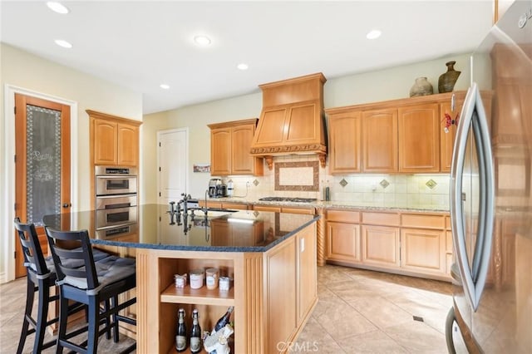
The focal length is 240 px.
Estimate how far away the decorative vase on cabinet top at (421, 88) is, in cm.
341.2
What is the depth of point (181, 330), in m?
1.551
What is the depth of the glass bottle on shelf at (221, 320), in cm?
151.8
